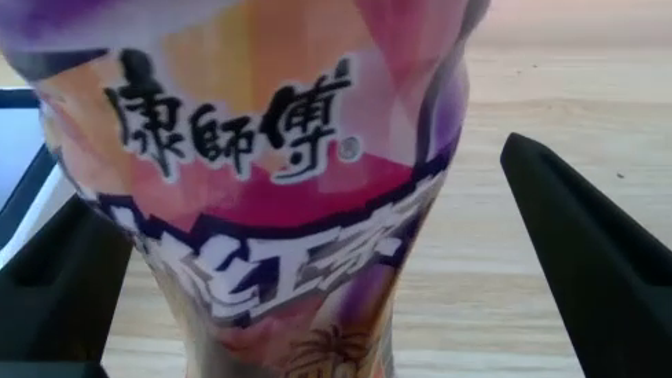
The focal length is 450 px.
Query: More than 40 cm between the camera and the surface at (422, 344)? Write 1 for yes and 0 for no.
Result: 0
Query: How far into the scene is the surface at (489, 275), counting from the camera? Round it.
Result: I'd say 8 in.
